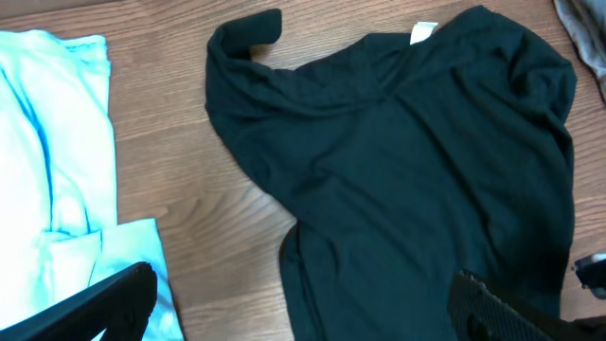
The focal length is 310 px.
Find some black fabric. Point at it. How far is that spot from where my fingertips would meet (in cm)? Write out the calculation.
Where the fingertips would meet: pixel (301, 280), depth ≈ 9.5 cm
Black fabric: pixel (402, 141), depth ≈ 39.4 cm
Forward = object depth − fingertip depth = 39.4 − 9.5 = 29.9 cm
Right of the fingertips ≈ 12.7 cm
Down from the fingertips ≈ -7.2 cm
Total distance = √(forward² + right² + down²) = √(29.9² + 12.7² + (-7.2)²) = 33.3 cm
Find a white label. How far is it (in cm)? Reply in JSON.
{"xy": [423, 27], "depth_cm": 39.5}
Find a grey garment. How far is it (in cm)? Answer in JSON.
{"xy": [590, 25], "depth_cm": 40.5}
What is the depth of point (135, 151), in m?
0.361
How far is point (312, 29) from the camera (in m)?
0.391
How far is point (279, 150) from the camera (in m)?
0.371
